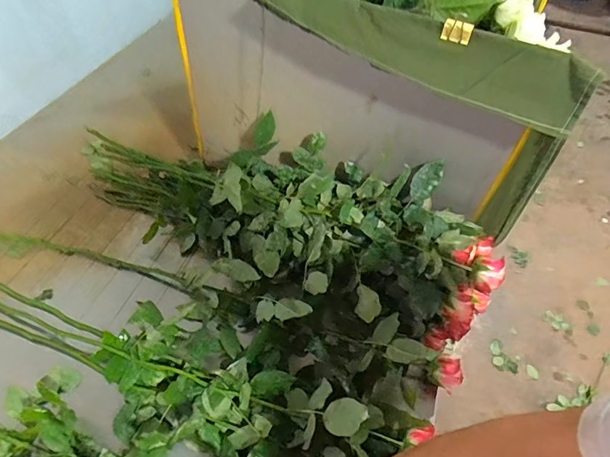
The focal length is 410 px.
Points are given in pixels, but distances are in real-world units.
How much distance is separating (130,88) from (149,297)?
60.5 centimetres

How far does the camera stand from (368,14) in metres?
0.495

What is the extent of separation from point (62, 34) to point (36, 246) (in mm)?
728

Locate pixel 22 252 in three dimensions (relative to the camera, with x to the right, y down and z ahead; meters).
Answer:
(-0.470, 0.039, 0.693)

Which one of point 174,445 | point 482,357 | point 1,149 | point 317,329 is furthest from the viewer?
point 482,357

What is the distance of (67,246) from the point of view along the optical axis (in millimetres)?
711

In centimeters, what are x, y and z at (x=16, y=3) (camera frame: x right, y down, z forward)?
(-70.2, -54.7, 101.2)

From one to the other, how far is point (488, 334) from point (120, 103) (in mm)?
1337

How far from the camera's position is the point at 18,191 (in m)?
0.781

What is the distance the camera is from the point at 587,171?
6.014 ft

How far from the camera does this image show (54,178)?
2.664 ft

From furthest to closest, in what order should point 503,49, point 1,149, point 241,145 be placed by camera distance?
point 1,149
point 241,145
point 503,49

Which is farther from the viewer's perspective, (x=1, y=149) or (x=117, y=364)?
(x=1, y=149)

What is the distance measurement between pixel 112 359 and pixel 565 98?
25.29 inches

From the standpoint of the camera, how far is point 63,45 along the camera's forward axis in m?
1.128

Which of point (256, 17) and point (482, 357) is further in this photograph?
point (482, 357)

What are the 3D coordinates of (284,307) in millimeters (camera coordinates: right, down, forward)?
(-29, 111, 577)

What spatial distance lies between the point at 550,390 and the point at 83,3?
5.925ft

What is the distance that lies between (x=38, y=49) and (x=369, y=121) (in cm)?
95.5

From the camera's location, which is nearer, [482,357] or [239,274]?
[239,274]

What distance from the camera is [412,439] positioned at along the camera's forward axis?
0.493 m

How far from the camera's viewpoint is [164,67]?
1.060 meters

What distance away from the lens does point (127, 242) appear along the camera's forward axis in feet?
2.400
